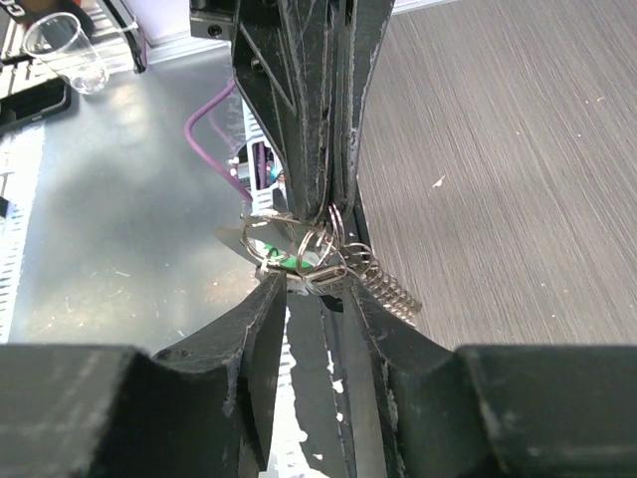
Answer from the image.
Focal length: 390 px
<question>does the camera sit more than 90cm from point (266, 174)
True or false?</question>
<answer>false</answer>
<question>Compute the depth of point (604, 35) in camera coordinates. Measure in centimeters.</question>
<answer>54.1cm</answer>
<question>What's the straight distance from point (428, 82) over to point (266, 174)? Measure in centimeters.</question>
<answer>26.8cm</answer>
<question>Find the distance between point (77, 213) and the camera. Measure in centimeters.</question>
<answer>55.4cm</answer>
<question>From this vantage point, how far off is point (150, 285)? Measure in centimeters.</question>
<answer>49.1cm</answer>
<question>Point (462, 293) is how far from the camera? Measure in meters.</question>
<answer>0.433m</answer>
